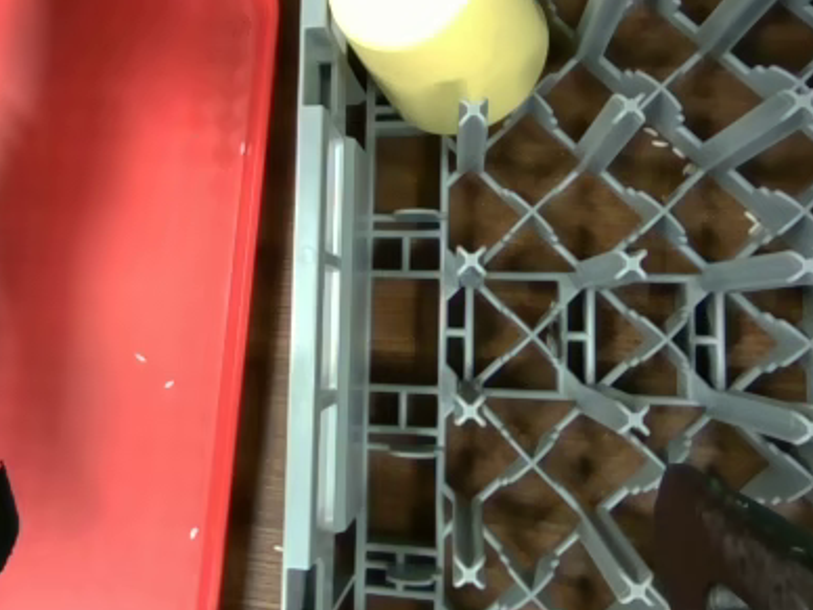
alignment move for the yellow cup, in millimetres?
right by 36 millimeters; up by 51 millimeters
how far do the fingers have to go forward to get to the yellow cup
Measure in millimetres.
175 millimeters
